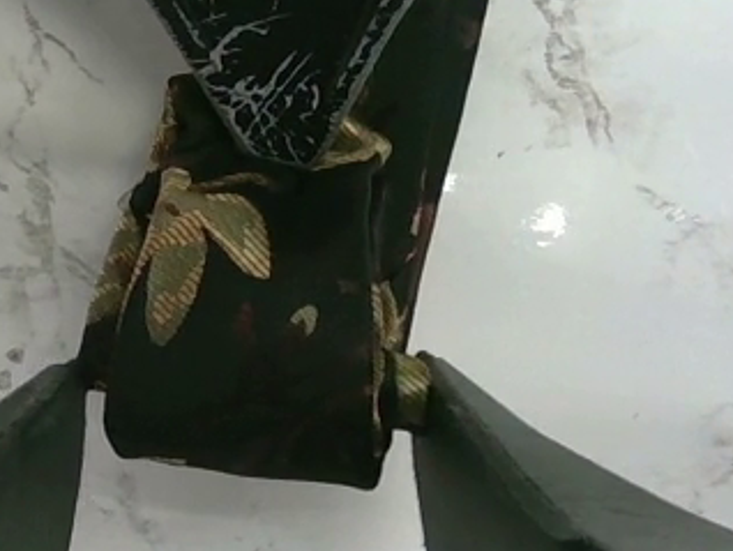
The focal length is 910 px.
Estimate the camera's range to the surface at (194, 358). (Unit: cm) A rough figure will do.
It's 12 cm away.
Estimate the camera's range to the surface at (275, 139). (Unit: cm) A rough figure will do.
It's 13 cm away.
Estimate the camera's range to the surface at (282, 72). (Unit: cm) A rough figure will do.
It's 12 cm away.
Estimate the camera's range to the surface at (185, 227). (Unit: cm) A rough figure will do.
It's 12 cm away.
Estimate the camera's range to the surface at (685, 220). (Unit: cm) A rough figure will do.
It's 17 cm away.
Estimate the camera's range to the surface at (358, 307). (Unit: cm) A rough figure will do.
It's 12 cm away.
